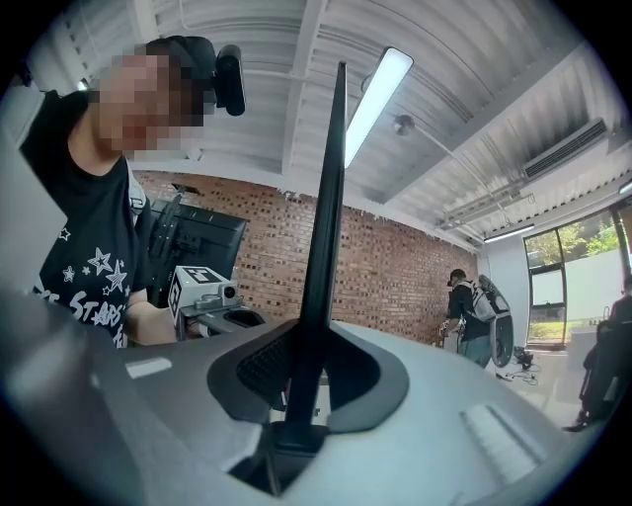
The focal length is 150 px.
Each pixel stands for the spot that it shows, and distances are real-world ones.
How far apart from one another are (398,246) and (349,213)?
884 millimetres

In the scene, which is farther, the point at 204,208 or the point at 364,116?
the point at 204,208

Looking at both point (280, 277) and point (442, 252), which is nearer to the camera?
point (280, 277)

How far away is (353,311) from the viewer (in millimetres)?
1686

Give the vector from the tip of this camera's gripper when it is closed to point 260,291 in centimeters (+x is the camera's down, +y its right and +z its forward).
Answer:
(37.9, -58.5, 136.2)

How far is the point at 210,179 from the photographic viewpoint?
5.120ft

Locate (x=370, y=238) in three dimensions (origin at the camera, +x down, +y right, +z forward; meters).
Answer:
(-0.147, 0.719, 1.923)

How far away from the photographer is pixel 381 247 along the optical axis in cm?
194.1

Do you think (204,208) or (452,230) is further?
(452,230)

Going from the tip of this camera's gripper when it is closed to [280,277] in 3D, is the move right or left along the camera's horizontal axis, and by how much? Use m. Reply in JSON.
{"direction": "left", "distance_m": 0.377}

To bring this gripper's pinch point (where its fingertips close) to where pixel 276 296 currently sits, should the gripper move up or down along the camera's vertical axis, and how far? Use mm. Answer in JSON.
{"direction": "down", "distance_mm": 443}

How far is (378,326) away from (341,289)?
747 millimetres

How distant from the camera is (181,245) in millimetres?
782

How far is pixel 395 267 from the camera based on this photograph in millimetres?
1942

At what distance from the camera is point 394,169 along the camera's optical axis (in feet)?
5.292

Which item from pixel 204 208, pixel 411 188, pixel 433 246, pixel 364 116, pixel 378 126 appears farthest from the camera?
pixel 433 246

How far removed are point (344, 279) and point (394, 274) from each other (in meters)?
0.776

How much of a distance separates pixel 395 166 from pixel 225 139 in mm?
2139

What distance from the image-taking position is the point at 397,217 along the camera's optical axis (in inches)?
83.54

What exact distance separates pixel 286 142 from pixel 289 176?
0.516 metres

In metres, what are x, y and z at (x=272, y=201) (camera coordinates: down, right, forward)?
(-0.579, -0.536, 1.691)

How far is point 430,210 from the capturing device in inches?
85.53

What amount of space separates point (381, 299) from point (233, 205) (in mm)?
2177

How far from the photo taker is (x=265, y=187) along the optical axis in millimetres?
1703

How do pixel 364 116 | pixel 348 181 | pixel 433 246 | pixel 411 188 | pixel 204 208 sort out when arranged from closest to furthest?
1. pixel 364 116
2. pixel 204 208
3. pixel 411 188
4. pixel 348 181
5. pixel 433 246

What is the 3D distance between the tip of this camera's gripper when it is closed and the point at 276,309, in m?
1.536

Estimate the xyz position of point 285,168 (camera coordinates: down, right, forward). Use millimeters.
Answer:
(-1000, -383, 1686)
